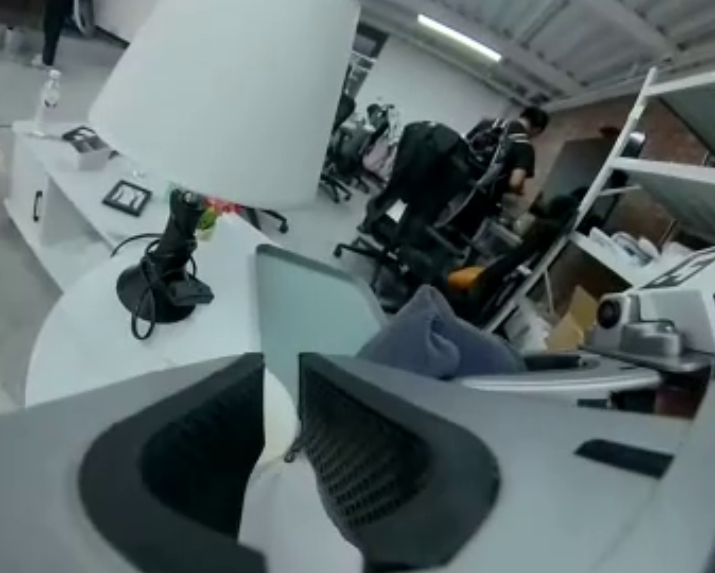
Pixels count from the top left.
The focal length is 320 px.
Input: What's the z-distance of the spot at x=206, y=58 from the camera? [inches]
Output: The spot at x=206, y=58 sits about 5.5 in away.
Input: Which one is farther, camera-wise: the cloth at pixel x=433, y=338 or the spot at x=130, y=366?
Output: It would be the spot at x=130, y=366.
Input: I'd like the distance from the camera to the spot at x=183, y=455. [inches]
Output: The camera is 2.9 in from the spot at x=183, y=455.
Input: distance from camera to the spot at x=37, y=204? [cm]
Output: 67.4 cm.
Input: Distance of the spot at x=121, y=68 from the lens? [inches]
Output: 5.7 in.
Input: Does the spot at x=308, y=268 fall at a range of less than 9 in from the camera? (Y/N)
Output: N
